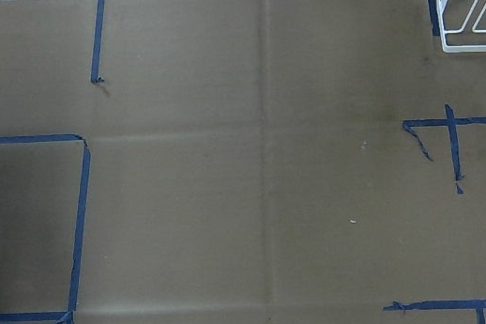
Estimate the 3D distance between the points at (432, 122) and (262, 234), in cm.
27.3
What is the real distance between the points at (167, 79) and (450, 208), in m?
0.421
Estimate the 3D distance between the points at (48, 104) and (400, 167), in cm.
49.0
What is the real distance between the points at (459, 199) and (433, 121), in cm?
11.1
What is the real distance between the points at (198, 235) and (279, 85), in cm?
23.5
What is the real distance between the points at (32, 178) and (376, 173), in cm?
45.5
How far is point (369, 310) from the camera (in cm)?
77.8
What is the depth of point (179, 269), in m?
0.811
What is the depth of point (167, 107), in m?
0.908
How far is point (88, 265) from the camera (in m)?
0.824
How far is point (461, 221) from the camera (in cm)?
82.1
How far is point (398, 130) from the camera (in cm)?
87.3
